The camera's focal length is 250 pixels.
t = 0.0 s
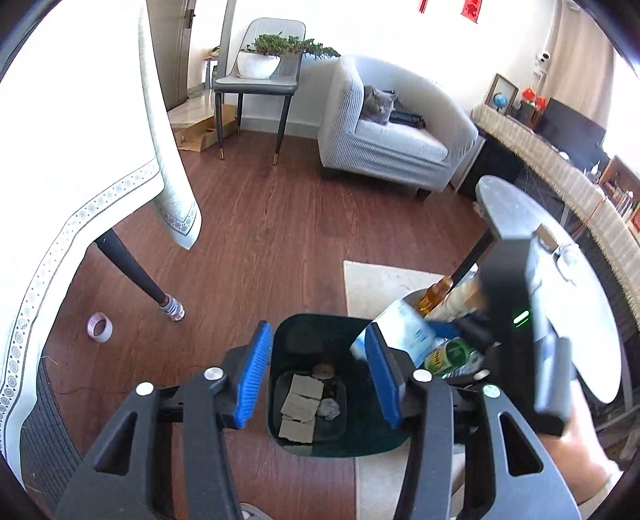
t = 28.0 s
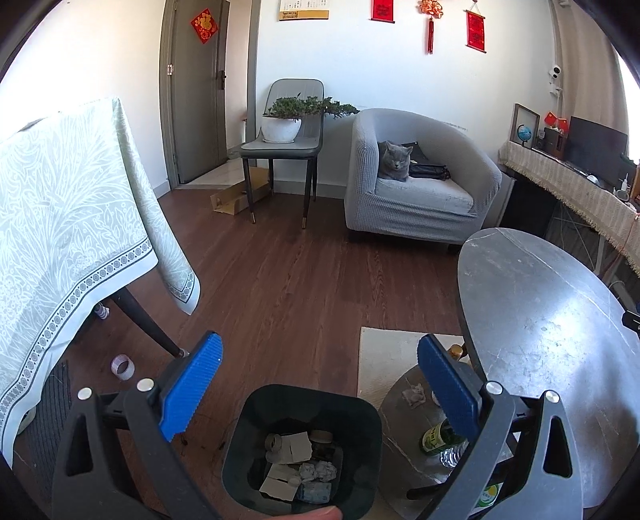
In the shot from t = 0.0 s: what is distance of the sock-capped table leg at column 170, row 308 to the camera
55.4 cm
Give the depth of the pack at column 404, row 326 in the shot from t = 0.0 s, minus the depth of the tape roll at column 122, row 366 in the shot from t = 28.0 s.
-34.9 cm
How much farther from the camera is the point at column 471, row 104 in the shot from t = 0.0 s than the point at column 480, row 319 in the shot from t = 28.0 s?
103.7 cm
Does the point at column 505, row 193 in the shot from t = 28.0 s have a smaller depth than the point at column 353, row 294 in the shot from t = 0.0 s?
nope
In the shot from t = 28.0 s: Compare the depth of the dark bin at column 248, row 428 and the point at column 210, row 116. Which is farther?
the point at column 210, row 116
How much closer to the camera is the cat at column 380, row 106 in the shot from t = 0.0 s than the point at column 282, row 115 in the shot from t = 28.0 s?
20.5 cm
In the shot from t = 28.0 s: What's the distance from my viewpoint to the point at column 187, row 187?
187.2 cm
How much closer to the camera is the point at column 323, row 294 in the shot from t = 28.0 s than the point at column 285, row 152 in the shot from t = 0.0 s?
38.4 cm
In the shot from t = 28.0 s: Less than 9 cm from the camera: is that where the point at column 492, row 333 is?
nope
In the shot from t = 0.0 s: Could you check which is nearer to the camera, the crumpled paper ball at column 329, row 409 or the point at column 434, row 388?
the point at column 434, row 388
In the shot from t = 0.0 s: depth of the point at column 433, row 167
103.7 cm
